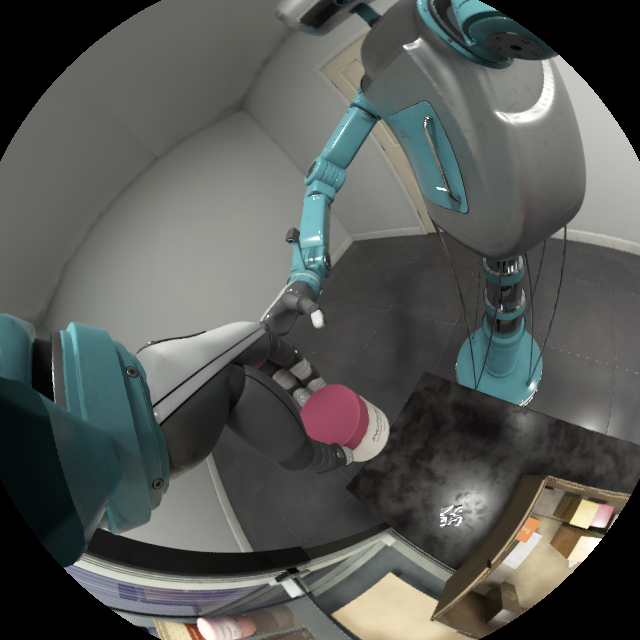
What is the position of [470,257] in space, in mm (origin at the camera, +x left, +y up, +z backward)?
(-1286, 534, -1475)

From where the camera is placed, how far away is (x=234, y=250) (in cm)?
209.1

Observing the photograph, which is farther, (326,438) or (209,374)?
(326,438)

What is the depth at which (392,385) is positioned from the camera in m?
1.312

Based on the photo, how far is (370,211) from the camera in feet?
7.518

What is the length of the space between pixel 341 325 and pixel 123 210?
2.518 metres

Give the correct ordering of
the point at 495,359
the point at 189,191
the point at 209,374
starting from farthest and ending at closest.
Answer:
the point at 189,191 → the point at 495,359 → the point at 209,374

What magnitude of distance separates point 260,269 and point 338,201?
51.70 inches

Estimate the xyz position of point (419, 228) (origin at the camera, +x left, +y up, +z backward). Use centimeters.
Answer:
(-108.4, 99.7, -203.0)

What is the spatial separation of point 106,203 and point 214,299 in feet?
5.292

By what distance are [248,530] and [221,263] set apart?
2.532m

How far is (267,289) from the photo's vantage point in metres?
2.401

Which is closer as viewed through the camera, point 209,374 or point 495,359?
point 209,374

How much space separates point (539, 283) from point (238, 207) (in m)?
2.810

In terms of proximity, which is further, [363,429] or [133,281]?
[133,281]

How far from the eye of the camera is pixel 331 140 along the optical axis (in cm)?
41.9

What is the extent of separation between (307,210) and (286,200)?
2218mm

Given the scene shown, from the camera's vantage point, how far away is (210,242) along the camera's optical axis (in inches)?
75.72

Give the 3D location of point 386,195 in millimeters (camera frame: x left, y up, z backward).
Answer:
(-703, 1317, -1942)

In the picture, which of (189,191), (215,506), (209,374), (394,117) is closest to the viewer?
(209,374)

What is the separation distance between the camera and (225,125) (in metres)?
1.606

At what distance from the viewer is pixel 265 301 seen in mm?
2415

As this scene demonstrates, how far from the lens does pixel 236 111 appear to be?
160.1 cm
